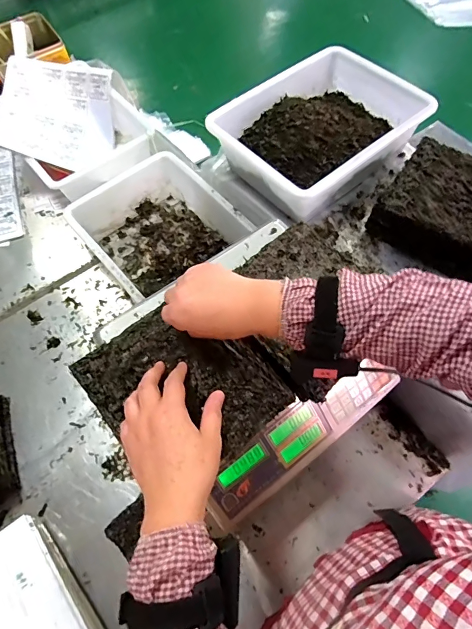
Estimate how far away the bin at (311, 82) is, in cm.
79.0
